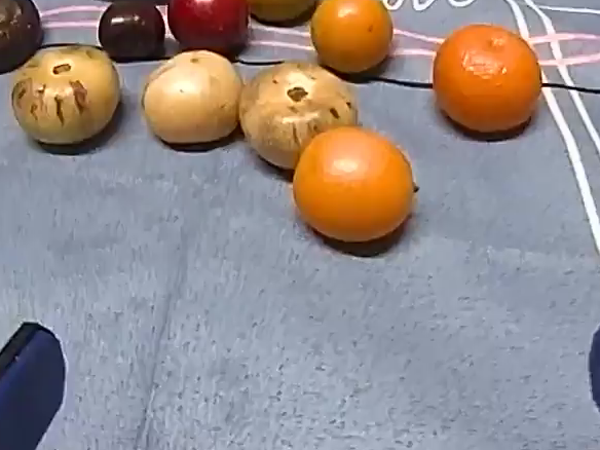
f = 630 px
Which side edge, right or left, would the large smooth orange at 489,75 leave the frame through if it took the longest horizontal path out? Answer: Left.
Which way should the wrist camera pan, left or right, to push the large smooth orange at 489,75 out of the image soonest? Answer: Left.
